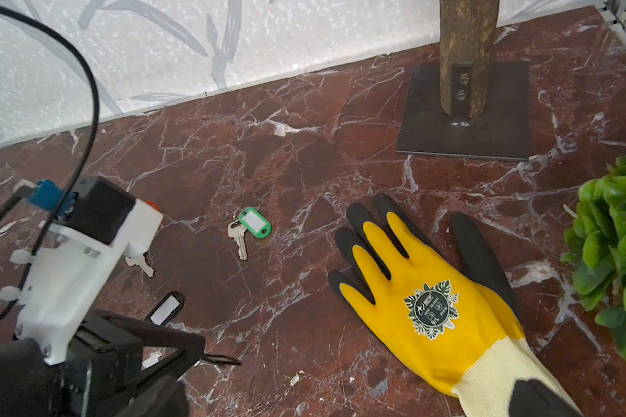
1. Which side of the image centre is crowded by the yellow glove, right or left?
Right
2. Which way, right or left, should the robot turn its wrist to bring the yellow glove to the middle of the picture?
Right
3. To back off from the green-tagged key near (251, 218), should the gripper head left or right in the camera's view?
Right
